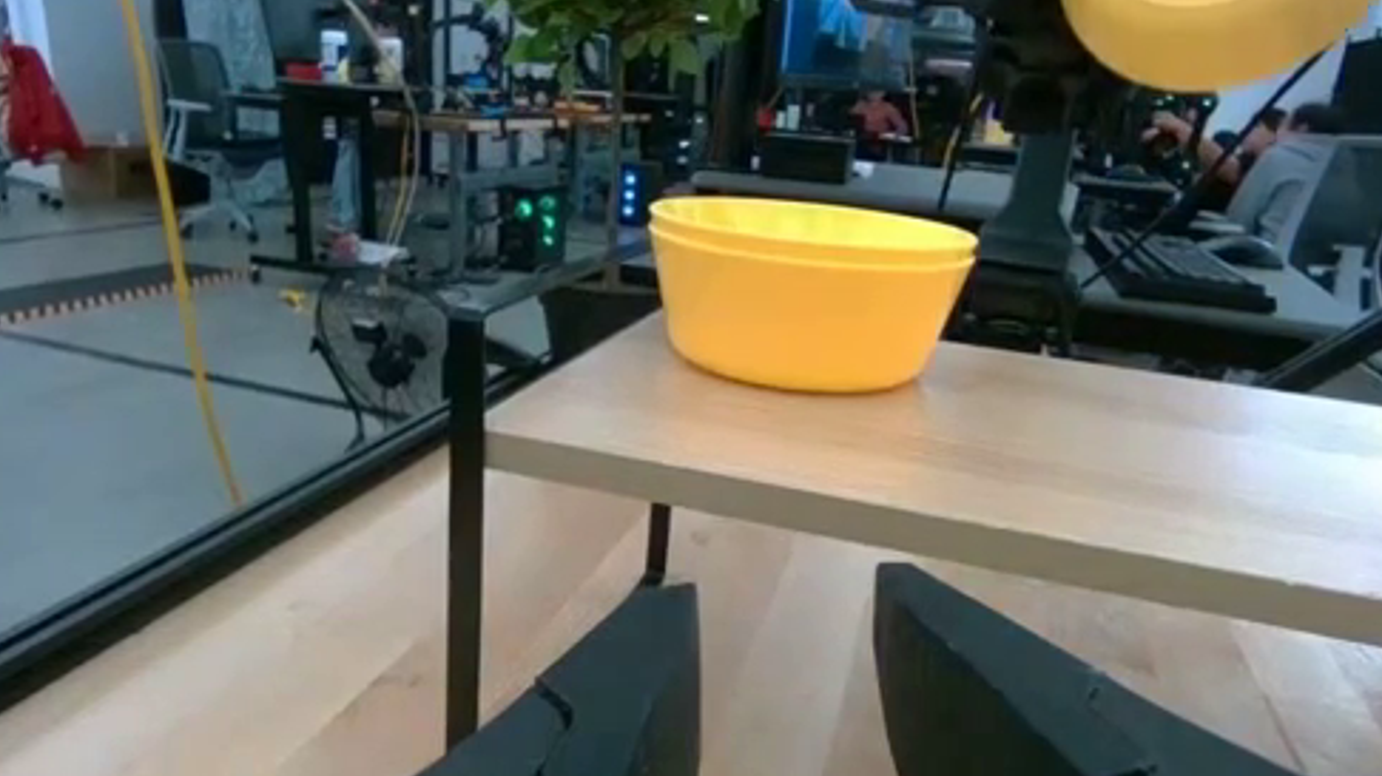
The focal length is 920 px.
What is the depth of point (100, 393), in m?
2.721
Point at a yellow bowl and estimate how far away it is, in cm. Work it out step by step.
Pixel: (794, 325)
Opposite edges: (662, 301), (943, 327)
Apparent size = √((943 − 662)² + (327 − 301)²) = 282 px
Actual size ≈ 9.8 cm
Depth = focal length × actual size ÷ apparent size = 920 × 9.8 ÷ 282 = 32.0 cm
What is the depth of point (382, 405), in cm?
255.5
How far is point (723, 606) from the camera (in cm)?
45.5
